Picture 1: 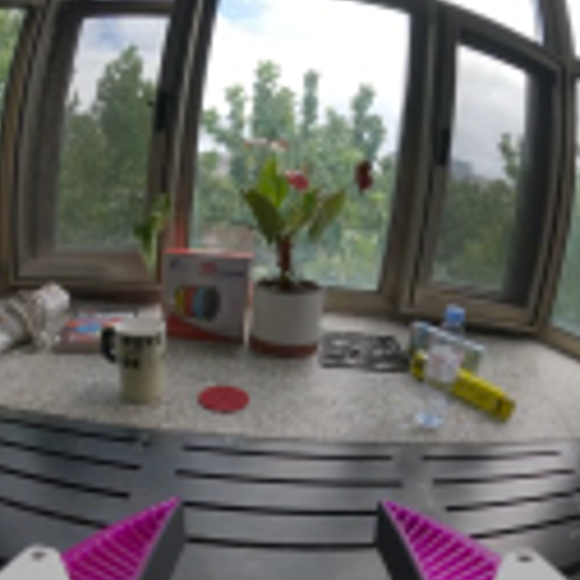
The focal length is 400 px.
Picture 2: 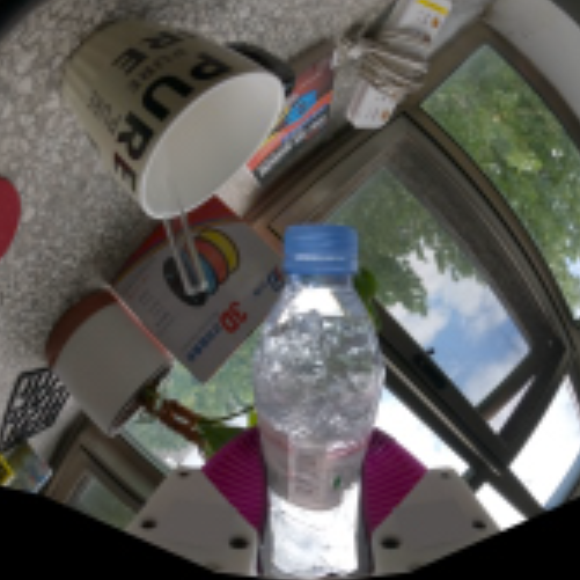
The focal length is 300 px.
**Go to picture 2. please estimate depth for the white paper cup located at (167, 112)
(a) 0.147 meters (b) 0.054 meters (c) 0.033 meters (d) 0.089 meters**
d

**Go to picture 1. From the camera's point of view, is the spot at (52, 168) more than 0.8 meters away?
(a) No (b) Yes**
b

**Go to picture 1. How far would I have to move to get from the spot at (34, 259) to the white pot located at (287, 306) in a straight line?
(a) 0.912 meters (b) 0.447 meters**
a

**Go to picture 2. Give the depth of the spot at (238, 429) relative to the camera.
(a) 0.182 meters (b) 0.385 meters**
b

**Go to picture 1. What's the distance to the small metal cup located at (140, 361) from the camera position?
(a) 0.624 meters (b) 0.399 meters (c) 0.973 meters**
a

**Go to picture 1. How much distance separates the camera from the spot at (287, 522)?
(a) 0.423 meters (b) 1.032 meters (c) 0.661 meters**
a

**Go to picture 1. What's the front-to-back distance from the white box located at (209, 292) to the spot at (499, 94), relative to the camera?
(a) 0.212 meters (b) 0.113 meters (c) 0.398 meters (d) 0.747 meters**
a

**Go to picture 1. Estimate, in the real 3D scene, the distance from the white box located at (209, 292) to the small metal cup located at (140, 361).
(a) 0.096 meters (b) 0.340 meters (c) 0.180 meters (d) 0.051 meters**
b

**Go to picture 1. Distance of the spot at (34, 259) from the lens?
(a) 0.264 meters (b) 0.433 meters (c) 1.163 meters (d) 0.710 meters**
c

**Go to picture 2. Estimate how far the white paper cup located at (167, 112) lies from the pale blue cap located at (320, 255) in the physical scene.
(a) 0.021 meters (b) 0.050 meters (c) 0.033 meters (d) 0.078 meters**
d

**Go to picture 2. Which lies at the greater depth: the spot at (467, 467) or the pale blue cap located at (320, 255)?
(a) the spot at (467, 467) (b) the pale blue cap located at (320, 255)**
a

